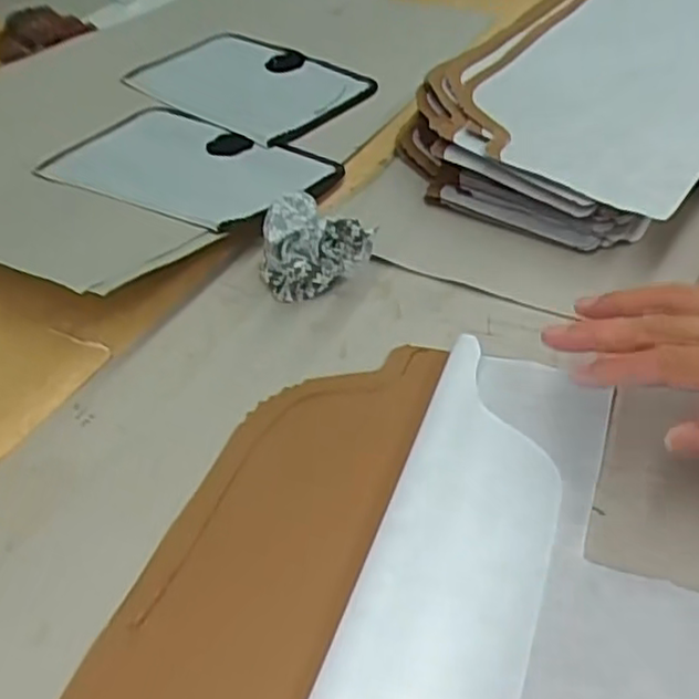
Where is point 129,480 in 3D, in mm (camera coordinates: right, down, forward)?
(-116, 69, 396)

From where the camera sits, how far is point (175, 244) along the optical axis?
487 mm

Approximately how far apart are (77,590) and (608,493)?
25.4cm

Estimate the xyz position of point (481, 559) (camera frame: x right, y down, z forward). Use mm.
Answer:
(59, 94, 335)

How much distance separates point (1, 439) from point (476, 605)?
275 mm

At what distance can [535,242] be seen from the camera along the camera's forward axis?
491 mm

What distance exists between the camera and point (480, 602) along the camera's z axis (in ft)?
1.06

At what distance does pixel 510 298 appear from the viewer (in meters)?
0.46

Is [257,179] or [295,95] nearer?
[257,179]

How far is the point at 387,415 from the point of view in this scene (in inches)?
16.12

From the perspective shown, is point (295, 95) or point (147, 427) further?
point (295, 95)

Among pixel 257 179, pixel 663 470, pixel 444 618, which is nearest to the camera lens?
pixel 444 618

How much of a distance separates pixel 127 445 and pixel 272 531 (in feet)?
0.33

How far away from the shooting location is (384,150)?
1.903 feet

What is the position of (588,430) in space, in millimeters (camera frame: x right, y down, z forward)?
(123, 42, 384)

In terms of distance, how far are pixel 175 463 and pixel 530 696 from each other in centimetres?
20.8

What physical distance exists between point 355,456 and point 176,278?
18.0 cm

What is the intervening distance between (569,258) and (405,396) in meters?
0.15

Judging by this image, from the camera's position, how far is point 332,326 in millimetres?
466

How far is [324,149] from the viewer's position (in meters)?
0.60

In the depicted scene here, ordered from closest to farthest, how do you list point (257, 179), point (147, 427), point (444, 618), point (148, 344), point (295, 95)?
point (444, 618), point (147, 427), point (148, 344), point (257, 179), point (295, 95)

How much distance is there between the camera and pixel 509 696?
0.972 feet

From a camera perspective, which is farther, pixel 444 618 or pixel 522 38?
pixel 522 38
